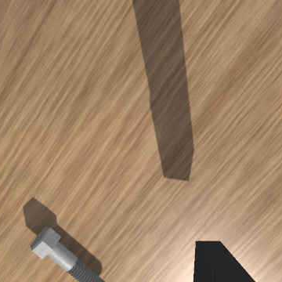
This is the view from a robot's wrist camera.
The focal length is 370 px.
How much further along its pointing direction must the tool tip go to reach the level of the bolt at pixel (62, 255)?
0.023 meters

